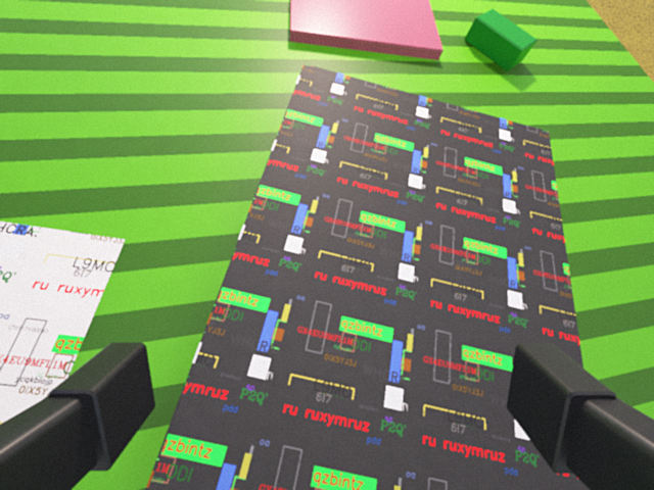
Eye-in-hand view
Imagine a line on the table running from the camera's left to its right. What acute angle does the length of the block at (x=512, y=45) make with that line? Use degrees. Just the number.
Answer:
47
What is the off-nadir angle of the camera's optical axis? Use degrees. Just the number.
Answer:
26
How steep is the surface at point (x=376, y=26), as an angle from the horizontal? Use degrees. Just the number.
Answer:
0
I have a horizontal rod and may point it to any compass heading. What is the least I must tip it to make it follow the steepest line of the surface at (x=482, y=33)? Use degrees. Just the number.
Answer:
90
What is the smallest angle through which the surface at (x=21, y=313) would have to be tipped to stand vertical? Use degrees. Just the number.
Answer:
90
